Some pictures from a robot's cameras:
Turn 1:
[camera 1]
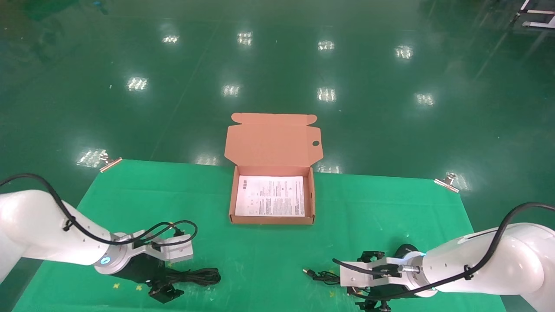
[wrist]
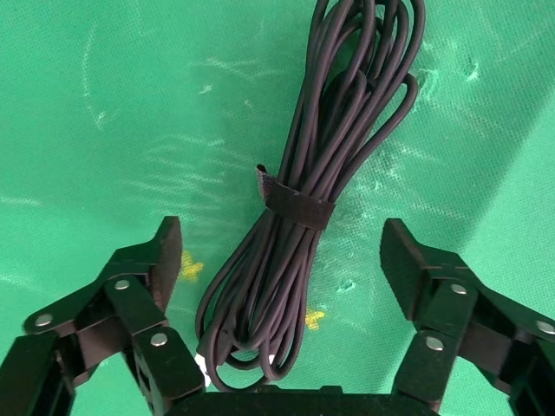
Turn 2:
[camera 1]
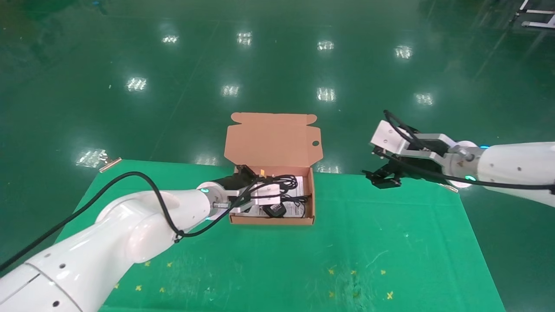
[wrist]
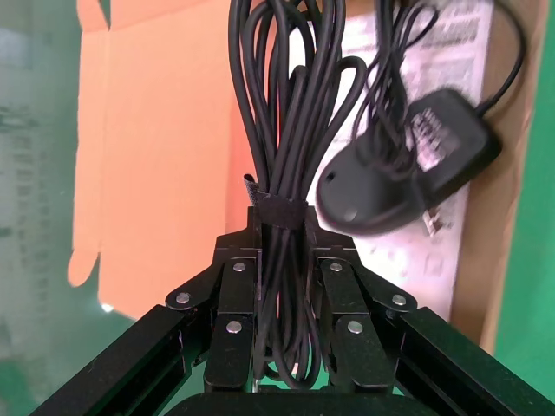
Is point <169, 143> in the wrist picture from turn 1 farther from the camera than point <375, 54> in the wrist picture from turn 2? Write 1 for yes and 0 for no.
0
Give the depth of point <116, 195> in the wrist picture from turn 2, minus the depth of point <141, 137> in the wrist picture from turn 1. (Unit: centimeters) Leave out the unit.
20.3
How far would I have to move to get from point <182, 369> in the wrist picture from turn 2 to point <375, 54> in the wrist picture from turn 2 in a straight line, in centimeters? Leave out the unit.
21.9
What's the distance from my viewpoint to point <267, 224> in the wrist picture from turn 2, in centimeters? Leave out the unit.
15.1
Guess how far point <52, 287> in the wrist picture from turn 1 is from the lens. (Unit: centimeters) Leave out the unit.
17.5
